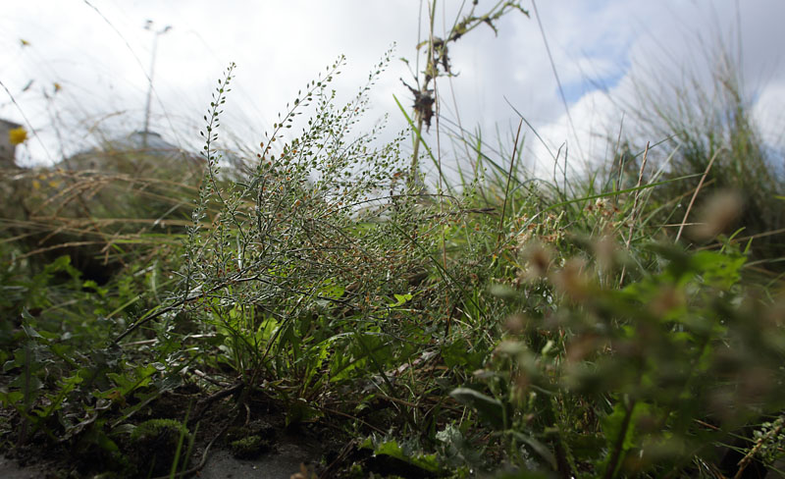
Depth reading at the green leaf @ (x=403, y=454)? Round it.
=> ~0.33 m
